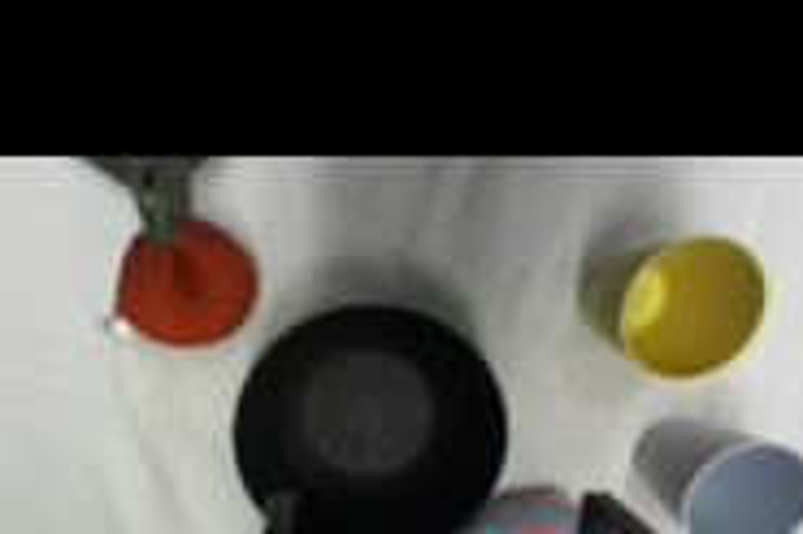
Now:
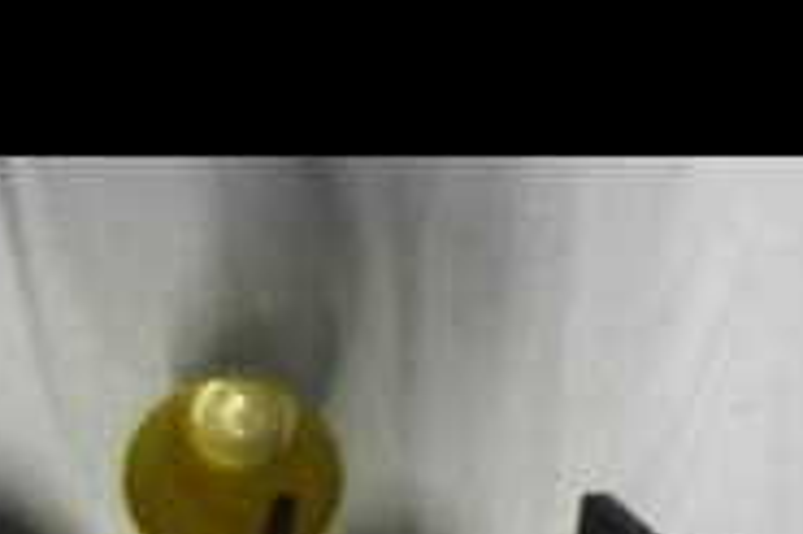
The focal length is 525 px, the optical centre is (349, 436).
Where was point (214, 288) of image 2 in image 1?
[623, 200]
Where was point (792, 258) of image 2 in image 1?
out of view
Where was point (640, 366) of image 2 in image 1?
out of view
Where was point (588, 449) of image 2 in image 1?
out of view
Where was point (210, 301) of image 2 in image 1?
[617, 209]
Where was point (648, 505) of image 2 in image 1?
out of view
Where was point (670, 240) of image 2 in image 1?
out of view
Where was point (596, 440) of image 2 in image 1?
out of view
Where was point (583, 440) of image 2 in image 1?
out of view
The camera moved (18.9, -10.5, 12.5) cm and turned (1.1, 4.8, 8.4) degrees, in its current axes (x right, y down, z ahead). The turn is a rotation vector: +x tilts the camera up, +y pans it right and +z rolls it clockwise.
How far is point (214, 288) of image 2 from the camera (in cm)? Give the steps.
Match in image 1: (623, 200)
Lens distortion: small
With the camera's turn undone = (623, 200) rotated by (-1.1, -4.8, -8.4) degrees = (533, 188)
Disparity in x = 533 − 214 = 319 px
Pixels from centre = 533 − 349 = 184 px
Depth = (focal length × move right − pixels from centre × move ahead) / disparity = (525 × 18.9 − 184 × 12.5) / 319 = (9922.5 − 2300) / 319 = 7622.5 / 319 = 23.9 cm
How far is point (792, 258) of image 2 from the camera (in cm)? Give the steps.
Match in image 1: out of view, so can't triangulate
Depth by eye ≈ 26.6 cm
